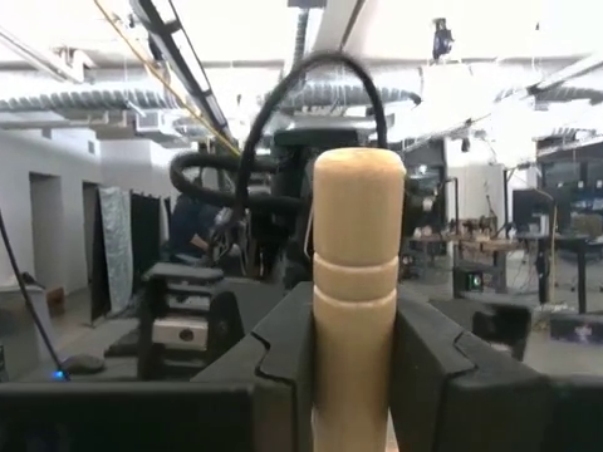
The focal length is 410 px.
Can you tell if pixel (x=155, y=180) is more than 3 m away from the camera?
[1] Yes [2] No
1
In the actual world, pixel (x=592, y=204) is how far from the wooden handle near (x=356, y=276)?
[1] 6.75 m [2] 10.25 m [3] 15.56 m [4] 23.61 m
1
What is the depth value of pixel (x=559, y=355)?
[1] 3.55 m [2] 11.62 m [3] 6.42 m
1
